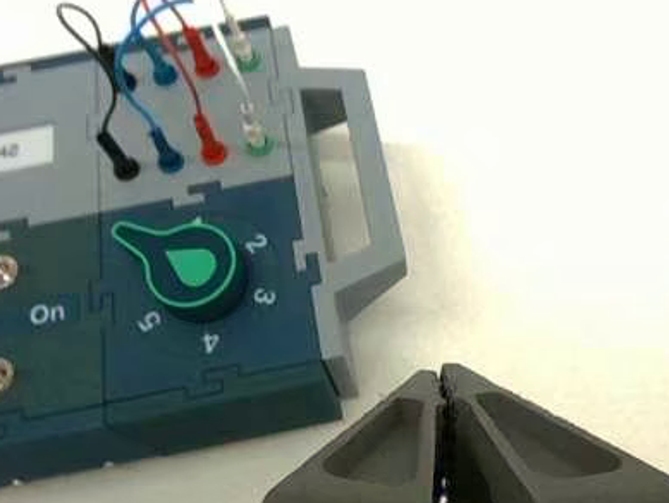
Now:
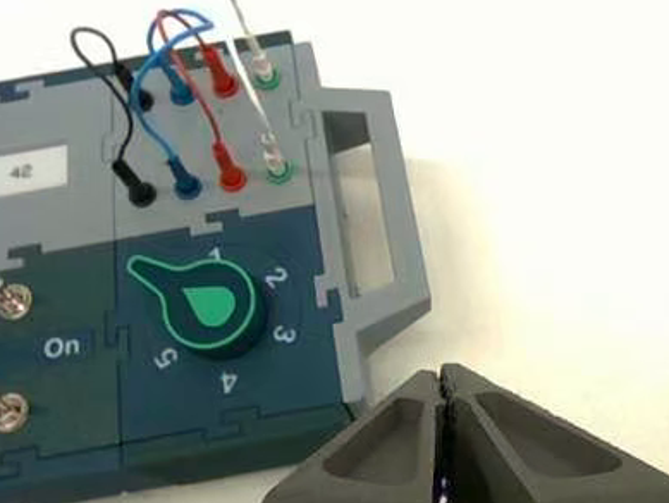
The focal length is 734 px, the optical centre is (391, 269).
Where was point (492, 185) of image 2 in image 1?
[467, 166]
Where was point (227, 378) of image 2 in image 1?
[210, 338]
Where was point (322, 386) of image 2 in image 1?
[301, 344]
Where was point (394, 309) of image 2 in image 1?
[370, 271]
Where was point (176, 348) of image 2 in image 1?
[159, 311]
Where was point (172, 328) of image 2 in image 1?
[155, 288]
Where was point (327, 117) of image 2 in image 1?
[305, 96]
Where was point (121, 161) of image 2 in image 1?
[105, 133]
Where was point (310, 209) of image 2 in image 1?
[289, 180]
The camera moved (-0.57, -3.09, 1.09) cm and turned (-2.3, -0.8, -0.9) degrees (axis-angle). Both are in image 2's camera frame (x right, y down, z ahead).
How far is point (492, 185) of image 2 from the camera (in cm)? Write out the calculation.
Same point in image 1: (467, 166)
Lens distortion: small
Corrected for the turn = (467, 166) rotated by (2.3, 0.8, 0.9) degrees = (480, 137)
Parallax in y = 137 - 185 = -48 px
Pixels from centre = 137 - 269 = -132 px
Depth = (focal length * move down - pixels from centre * move ahead) / parallax = (734 * (-3.09) - (-132) * 1.09) / (-48) = (-2268.06 - (-143.88)) / (-48) = -2124.18 / (-48) = 44.3 cm
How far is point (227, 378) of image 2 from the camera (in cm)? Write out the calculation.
Same point in image 1: (210, 338)
Lens distortion: small
Corrected for the turn = (210, 338) rotated by (2.3, 0.8, 0.9) degrees = (221, 305)
Parallax in y = 305 - 378 = -73 px
Pixels from centre = 305 - 269 = 36 px
Depth = (focal length * move down - pixels from centre * move ahead) / parallax = (734 * (-3.09) - 36 * 1.09) / (-73) = (-2268.06 - 39.24) / (-73) = -2307.3 / (-73) = 31.6 cm
